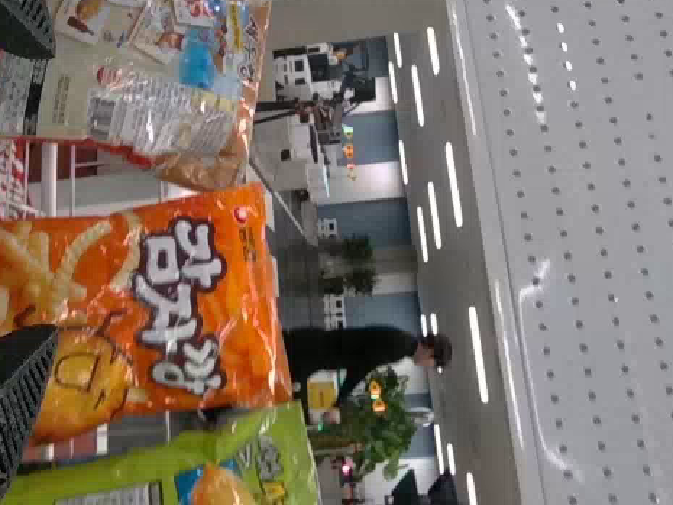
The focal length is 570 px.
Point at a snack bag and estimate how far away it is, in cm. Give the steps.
Location: (158, 293)
Endpoints: (94, 217), (123, 413)
Apparent size = √((123 - 94)² + (413 - 217)²) = 198 px
Real size ≈ 12.7 cm
Depth = focal length · real size / apparent size = 570 · 12.7 / 198 = 36.6 cm
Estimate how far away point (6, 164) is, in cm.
43.6
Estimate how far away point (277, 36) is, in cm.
246.2
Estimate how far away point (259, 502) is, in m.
0.37
